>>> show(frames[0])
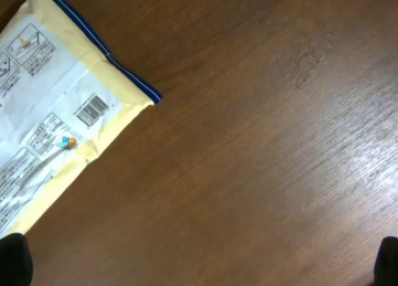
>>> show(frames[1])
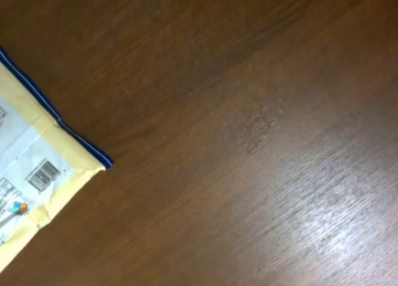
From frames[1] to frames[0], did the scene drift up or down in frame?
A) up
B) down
A
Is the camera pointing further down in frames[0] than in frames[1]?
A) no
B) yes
B
